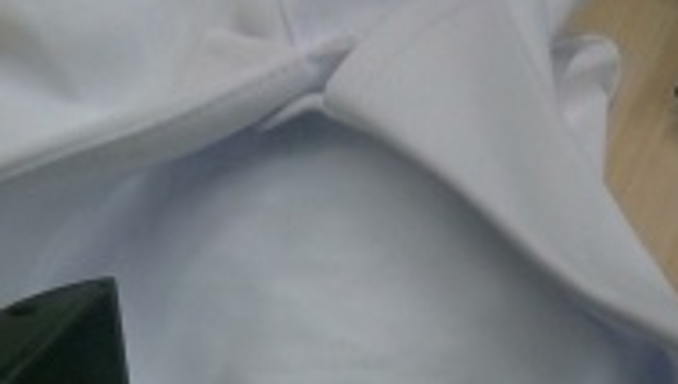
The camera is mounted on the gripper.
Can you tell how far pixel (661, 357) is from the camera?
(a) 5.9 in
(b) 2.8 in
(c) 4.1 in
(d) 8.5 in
(a)
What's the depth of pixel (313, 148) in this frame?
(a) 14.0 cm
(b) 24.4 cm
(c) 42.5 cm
(a)
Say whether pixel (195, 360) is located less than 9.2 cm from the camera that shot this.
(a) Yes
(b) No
(b)
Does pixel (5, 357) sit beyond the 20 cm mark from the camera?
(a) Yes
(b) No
(b)
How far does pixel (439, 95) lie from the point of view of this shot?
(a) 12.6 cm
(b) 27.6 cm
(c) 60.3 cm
(a)
